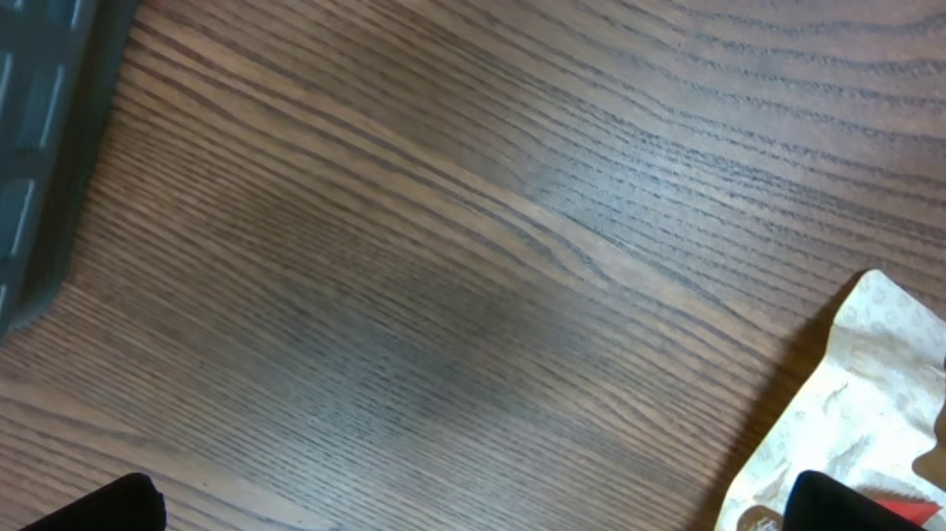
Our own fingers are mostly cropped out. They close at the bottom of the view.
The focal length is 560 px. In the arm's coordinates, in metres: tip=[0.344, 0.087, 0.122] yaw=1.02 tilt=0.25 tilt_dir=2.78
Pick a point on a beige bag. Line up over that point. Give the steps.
Beige bag: pixel (888, 425)
Spot straight below the gripper: (468, 329)
Gap right in the image ≈ 0.147 m
Gap up in the image ≈ -0.025 m
Image right, in the arm's axes = (cos(yaw), sin(yaw)) = (cos(1.02), sin(1.02)) = (0.523, 0.852)
Image up, in the arm's axes = (-sin(yaw), cos(yaw)) = (-0.852, 0.523)
Move = gap right × image right + gap up × image up = 0.147 × (0.523, 0.852) + (-0.025) × (-0.852, 0.523) = (0.098, 0.112) m
Target = tip + move = (0.344, 0.087) + (0.098, 0.112) = (0.442, 0.199) m
Distance to move = √(0.098² + 0.112²) = 0.149 m
Lined up already (within 0.02 m)? 0.149 ≥ 0.02, so no
